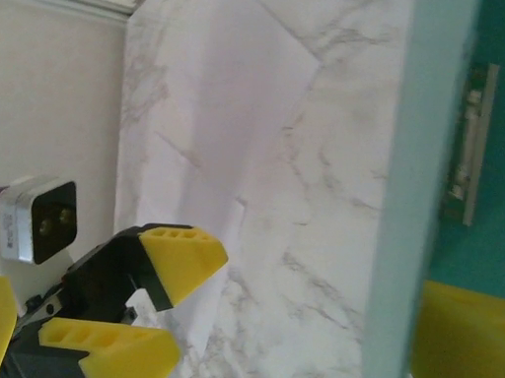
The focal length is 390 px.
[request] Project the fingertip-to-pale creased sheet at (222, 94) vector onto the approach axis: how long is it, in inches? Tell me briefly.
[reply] 16.0 inches or so.
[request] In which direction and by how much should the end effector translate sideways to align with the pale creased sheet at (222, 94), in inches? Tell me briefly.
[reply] Approximately 0.8 inches to the right.
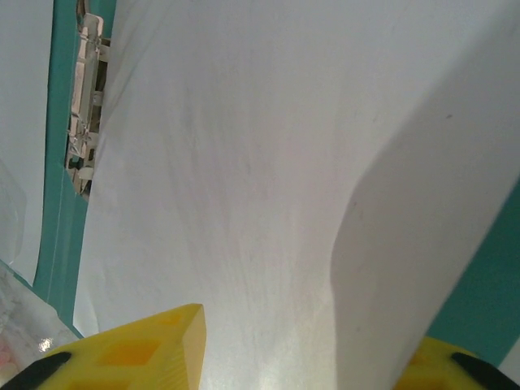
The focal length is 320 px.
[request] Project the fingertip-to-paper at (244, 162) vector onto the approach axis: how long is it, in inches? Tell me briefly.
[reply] 2.8 inches or so.
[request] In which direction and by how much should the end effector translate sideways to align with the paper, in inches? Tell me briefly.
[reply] Approximately 0.3 inches to the left.
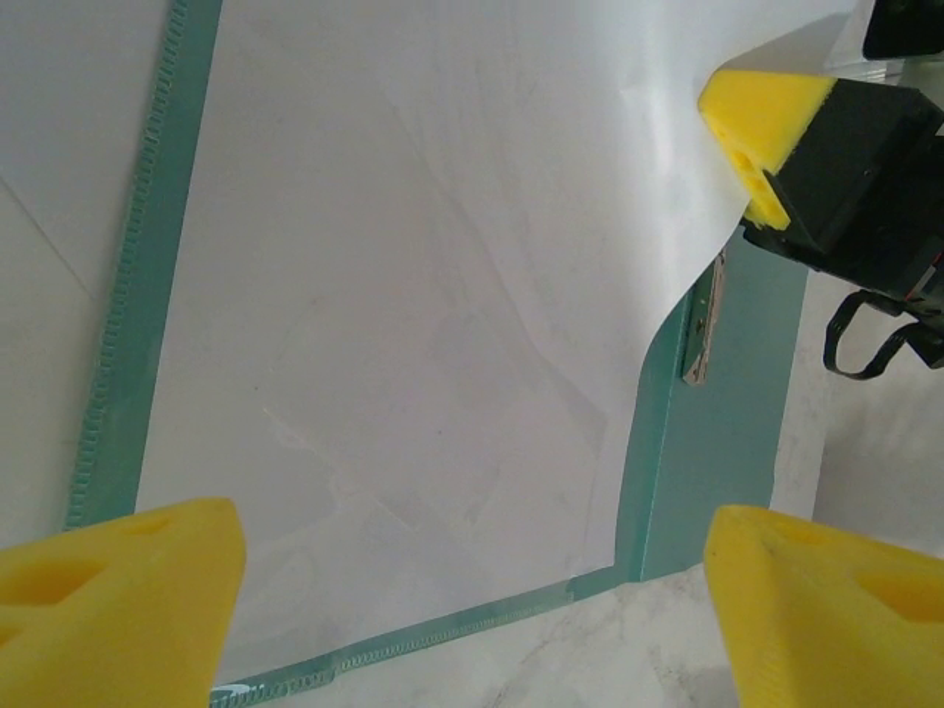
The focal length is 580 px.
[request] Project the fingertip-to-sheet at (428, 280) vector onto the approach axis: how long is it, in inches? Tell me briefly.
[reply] 3.5 inches or so.
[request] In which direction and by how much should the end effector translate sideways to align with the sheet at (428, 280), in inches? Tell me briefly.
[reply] Approximately 0.6 inches to the left.
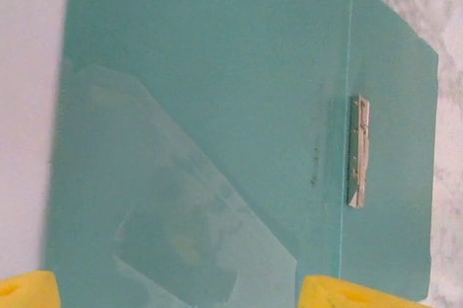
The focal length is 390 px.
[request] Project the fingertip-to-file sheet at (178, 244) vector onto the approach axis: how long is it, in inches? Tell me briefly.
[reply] 4.0 inches or so.
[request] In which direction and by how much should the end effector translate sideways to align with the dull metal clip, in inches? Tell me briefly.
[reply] Approximately 6.0 inches to the right.
